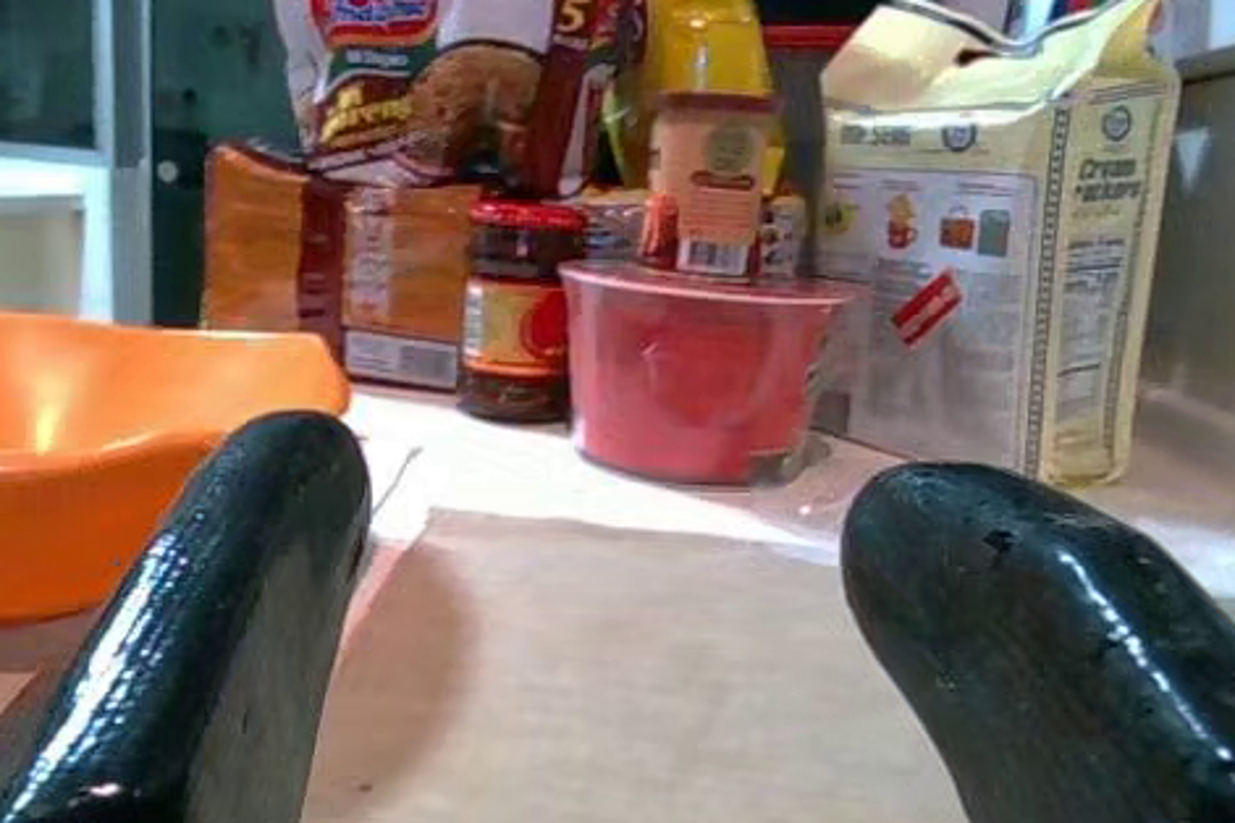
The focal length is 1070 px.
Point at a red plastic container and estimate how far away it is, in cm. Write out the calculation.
Pixel: (688, 368)
Edge pixels: (572, 365), (809, 386)
Size in pixels = sqrt((809 - 572)^2 + (386 - 365)^2) = 238 px
Physical size: about 10.4 cm
Distance from the camera = focal length * physical size / size in pixels = 1070 * 10.4 / 238 = 46.8 cm
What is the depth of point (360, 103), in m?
0.59
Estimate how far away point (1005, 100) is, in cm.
46.8
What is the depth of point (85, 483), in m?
0.24
